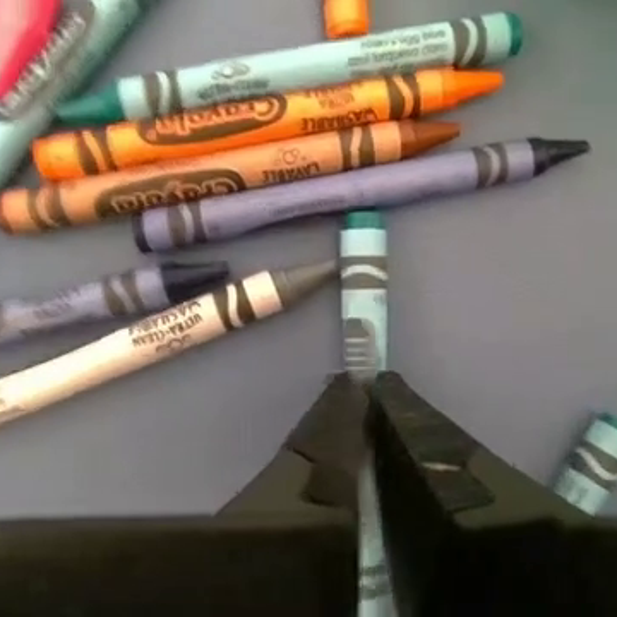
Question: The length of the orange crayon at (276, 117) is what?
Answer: About 0.093 meters.

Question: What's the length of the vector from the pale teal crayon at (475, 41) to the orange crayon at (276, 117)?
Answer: About 0.042 meters.

